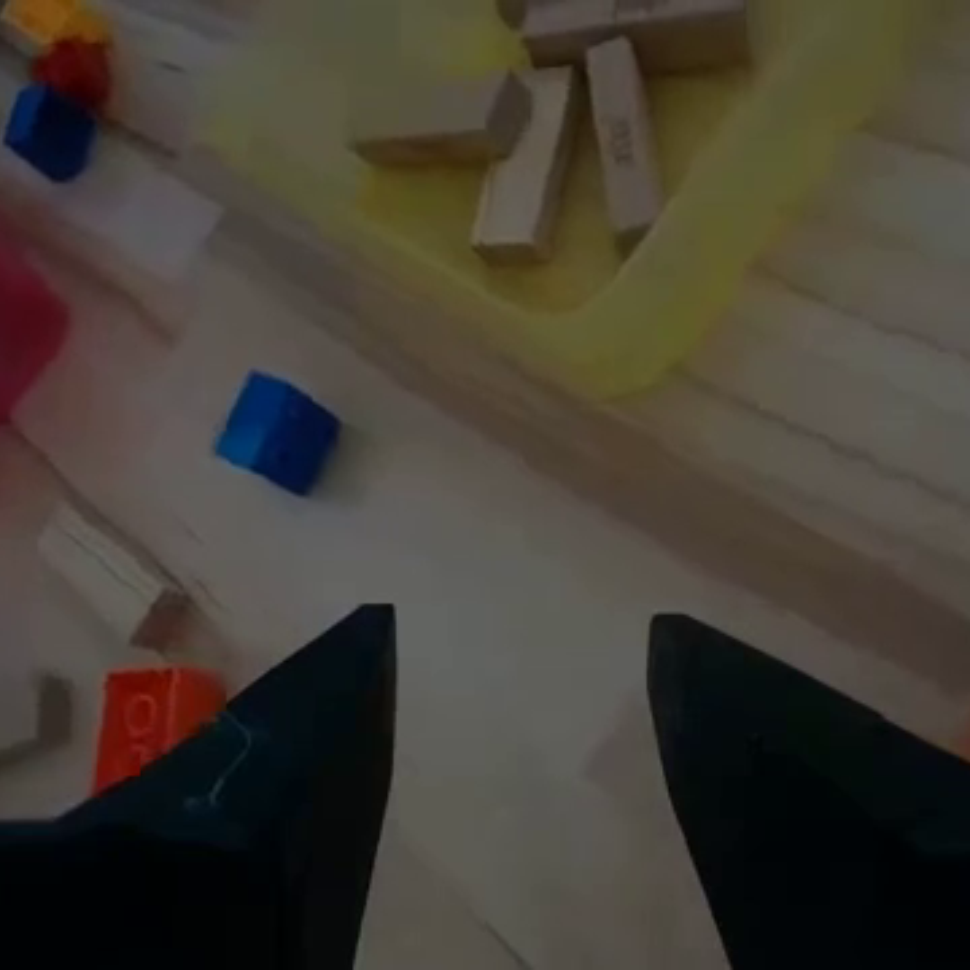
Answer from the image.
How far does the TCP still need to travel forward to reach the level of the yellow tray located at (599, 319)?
12.5 cm
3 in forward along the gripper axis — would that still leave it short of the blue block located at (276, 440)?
Yes
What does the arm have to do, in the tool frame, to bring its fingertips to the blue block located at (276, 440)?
Left by 6.9 cm, down by 3.2 cm and forward by 18.4 cm
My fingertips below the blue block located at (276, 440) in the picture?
Yes
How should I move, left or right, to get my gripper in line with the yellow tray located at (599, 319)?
Right
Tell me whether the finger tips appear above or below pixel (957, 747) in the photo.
Above
